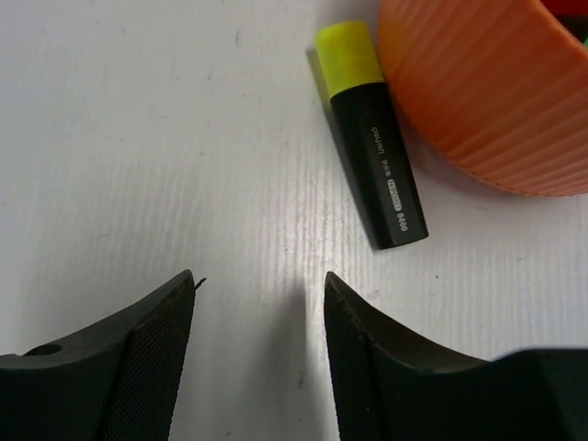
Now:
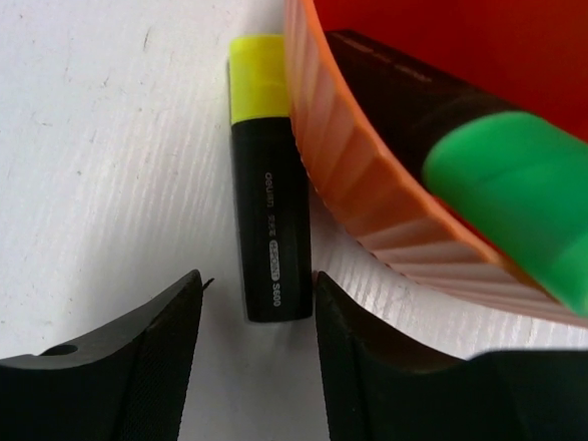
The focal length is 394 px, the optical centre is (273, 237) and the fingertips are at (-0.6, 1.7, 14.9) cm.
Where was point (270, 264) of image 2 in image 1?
[392, 198]
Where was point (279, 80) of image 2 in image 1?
[363, 55]
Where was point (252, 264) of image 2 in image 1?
[374, 202]
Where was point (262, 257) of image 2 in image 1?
[383, 194]
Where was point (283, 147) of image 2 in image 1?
[376, 107]
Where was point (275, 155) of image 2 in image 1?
[372, 114]
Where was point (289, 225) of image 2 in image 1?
[399, 167]
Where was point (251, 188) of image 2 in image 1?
[362, 142]
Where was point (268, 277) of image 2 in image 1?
[392, 209]
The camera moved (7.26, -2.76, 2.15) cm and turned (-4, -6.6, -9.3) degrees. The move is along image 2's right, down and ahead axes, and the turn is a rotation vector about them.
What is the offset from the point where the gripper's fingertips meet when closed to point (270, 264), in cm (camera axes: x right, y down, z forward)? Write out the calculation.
In image 1: (392, 198)
Lens distortion: small
With the camera's turn undone = (392, 198) rotated by (4, 6.6, 9.3) degrees = (452, 192)
Parallax in x = 452 − 270 = 182 px
Pixels from centre = 452 − 273 = 179 px
Depth = (focal length × move right − pixels from centre × move ahead) ÷ parallax = (394 × 7.26 − 179 × 2.15) ÷ 182 = (2860.44 − 384.85) ÷ 182 = 2475.59 ÷ 182 = 13.6 cm
Right of the camera = (x − centre x) × depth ÷ focal length = (270 − 273) × 13.6 ÷ 394 = -0.1 cm
Down from the camera = (y − centre y) × depth ÷ focal length = (264 − 237) × 13.6 ÷ 394 = 0.9 cm
Offset = (right, down, depth) − fingertips = (-0.1, 0.9, 13.6) − (-0.6, 1.7, 14.9) = (0.5, -0.8, -1.3) cm
Between the fingers? maybe
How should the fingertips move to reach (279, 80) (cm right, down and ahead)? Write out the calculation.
In image 1: (363, 55)
Lens distortion: small
With the camera's turn undone = (363, 55) rotated by (4, 6.6, 9.3) degrees = (449, 35)
Parallax in x = 449 − 279 = 170 px
Pixels from centre = 449 − 273 = 176 px
Depth = (focal length × move right − pixels from centre × move ahead) ÷ parallax = (394 × 7.26 − 176 × 2.15) ÷ 170 = (2860.44 − 378.4) ÷ 170 = 2482.04 ÷ 170 = 14.6 cm
Right of the camera = (x − centre x) × depth ÷ focal length = (279 − 273) × 14.6 ÷ 394 = 0.2 cm
Down from the camera = (y − centre y) × depth ÷ focal length = (80 − 237) × 14.6 ÷ 394 = -5.8 cm
Offset = (right, down, depth) − fingertips = (0.2, -5.8, 14.6) − (-0.6, 1.7, 14.9) = (0.8, -7.5, -0.3) cm
Between the fingers? no
